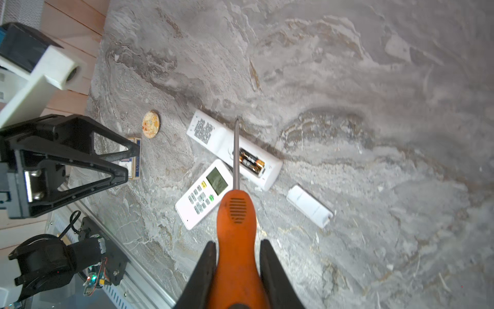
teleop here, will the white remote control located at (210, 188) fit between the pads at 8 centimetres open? yes
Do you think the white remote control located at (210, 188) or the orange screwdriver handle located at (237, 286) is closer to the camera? the orange screwdriver handle
